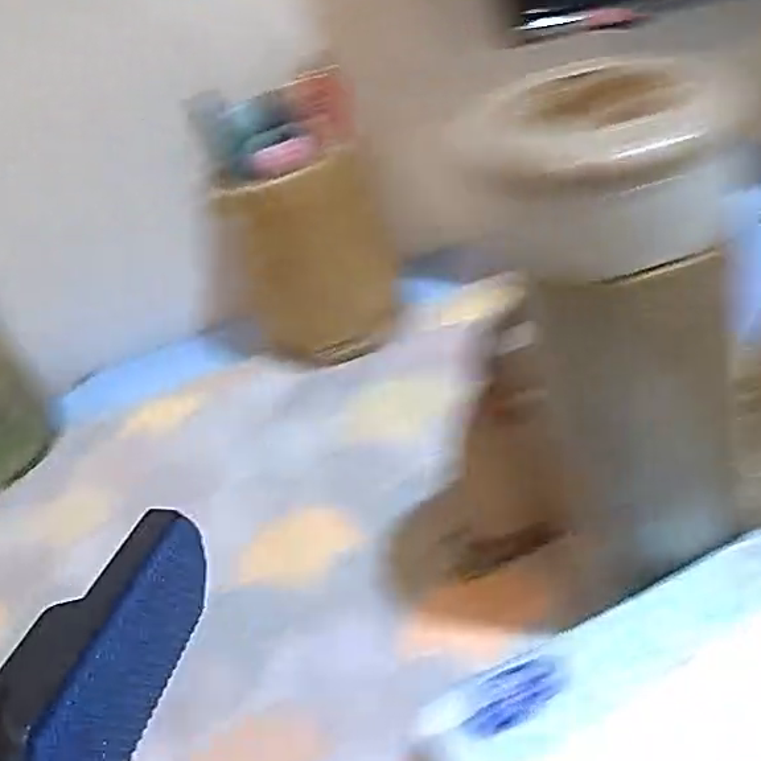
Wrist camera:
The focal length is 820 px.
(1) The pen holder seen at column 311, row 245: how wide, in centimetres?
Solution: 8.9 cm
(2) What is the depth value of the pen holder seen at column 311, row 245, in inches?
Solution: 17.1 in
